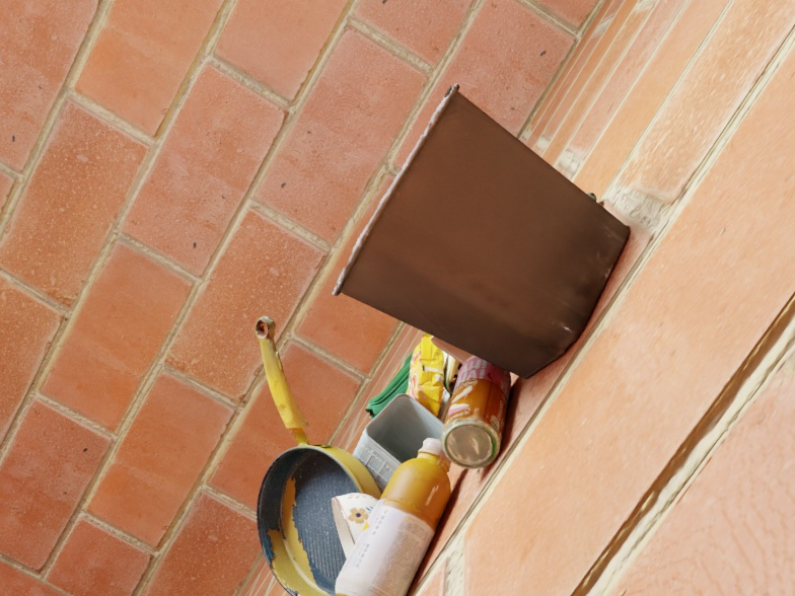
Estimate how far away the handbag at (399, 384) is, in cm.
135.4
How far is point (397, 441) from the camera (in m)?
1.11
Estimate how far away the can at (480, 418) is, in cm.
93.5
